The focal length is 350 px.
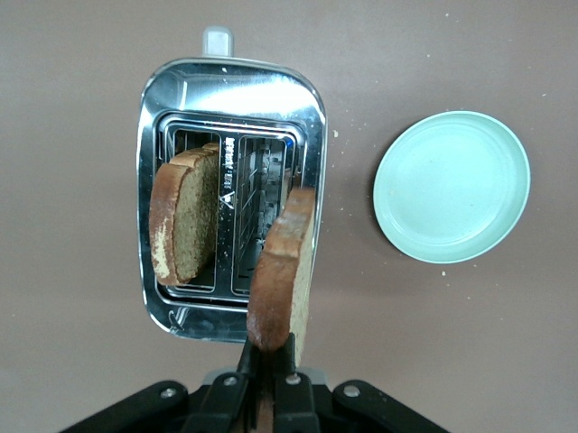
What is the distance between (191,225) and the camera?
0.284 metres

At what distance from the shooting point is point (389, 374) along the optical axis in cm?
55.2

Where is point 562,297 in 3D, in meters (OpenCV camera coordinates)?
(0.400, 0.114, 0.513)

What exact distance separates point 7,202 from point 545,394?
861 millimetres

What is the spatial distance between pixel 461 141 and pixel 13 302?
676mm

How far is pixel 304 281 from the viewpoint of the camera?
0.177 meters

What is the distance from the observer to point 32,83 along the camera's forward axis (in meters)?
0.434

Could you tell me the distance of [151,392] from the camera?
10.9 centimetres

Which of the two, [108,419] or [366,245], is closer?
[108,419]

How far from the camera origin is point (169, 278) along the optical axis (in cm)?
26.5

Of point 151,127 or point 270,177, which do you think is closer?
point 151,127

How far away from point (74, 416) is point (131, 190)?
0.409 metres

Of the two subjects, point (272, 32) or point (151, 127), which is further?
point (272, 32)

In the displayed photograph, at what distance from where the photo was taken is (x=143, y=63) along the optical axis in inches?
16.78

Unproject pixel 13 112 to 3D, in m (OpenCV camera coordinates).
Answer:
(-0.356, -0.138, 0.444)

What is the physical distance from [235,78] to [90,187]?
316 millimetres

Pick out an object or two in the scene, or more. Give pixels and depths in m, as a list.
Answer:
- toaster (229, 89): 0.263 m
- bread slice (281, 271): 0.143 m

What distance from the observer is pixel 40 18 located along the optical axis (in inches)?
16.29
